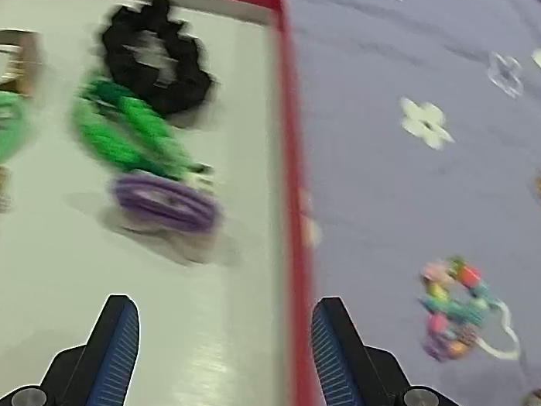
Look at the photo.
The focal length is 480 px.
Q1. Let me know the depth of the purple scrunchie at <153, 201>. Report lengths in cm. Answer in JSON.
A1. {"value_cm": 20}

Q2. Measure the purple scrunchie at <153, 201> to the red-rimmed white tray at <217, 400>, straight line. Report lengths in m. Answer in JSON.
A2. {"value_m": 0.09}

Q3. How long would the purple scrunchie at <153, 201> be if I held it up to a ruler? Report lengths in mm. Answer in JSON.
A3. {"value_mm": 47}

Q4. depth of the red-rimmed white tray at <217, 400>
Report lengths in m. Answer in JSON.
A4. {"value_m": 0.18}

